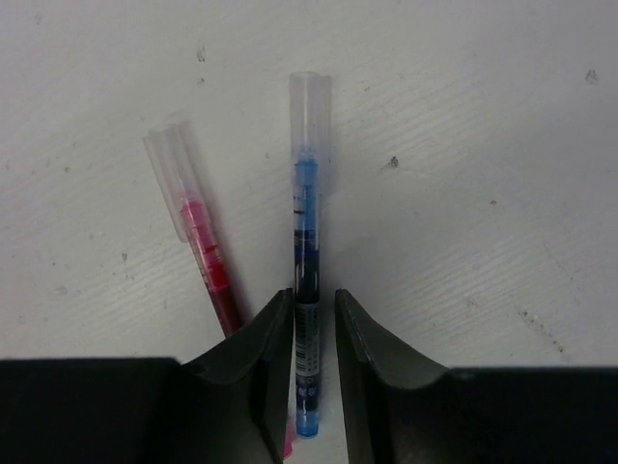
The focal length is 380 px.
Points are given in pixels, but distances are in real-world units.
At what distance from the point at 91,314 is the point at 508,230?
0.175 metres

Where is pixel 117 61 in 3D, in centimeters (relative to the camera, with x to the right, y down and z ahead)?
(-7.7, -6.8, 14.6)

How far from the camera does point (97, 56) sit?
0.479 ft

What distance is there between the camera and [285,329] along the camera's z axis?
12.4cm

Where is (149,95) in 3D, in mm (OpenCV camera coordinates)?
(-65, -56, 147)

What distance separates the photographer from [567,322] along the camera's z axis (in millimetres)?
148

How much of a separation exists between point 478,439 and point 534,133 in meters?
0.139

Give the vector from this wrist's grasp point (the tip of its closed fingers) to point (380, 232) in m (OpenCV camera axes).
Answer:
(0.026, -0.020, -0.001)

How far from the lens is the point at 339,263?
0.151 m

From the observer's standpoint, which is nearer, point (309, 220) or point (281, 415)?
point (281, 415)

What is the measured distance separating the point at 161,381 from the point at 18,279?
0.168 m

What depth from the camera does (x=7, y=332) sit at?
0.542 feet

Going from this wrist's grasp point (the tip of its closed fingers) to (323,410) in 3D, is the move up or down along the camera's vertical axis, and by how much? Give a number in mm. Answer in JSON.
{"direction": "down", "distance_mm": 55}

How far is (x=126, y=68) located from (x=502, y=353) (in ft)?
0.611

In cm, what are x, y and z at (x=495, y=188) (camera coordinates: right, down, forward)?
(6.8, -1.9, 14.3)

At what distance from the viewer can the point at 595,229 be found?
0.143 m

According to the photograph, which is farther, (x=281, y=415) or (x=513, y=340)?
(x=513, y=340)

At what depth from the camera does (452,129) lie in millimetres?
141

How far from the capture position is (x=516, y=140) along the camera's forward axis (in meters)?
0.140

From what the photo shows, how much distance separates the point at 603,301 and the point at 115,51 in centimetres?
21.3

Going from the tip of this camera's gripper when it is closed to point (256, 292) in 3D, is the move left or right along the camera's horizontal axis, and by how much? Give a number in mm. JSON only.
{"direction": "left", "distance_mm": 23}

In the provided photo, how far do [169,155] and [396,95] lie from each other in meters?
0.090

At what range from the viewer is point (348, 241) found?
0.150 meters

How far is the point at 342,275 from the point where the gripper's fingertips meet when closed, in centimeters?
1.2

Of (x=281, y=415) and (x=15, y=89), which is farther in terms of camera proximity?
(x=15, y=89)
